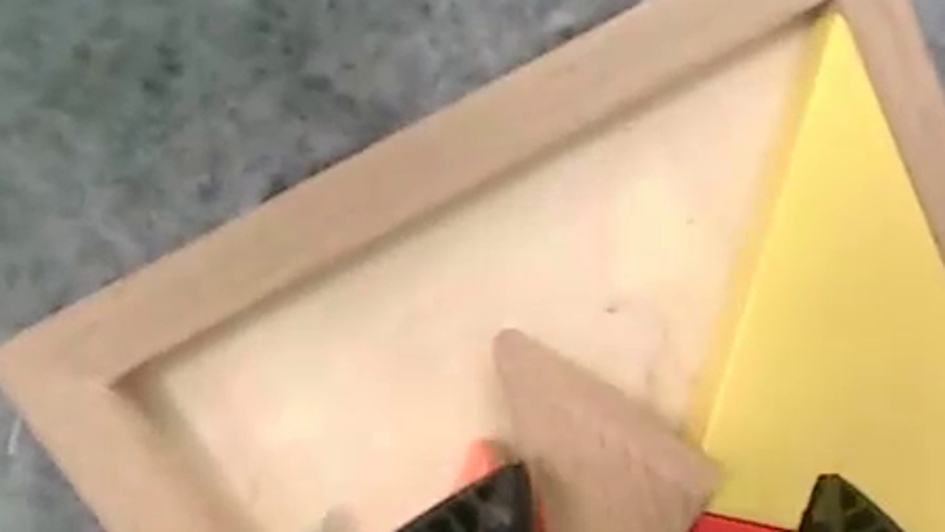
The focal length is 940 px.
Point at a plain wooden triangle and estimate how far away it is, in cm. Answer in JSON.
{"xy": [599, 466], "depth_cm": 13.9}
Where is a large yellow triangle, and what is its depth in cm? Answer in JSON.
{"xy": [862, 370], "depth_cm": 15.0}
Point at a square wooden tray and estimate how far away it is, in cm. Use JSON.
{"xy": [445, 163], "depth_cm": 12.9}
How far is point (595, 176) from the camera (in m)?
0.137
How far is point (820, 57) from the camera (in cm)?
14.0
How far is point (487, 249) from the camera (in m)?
0.135
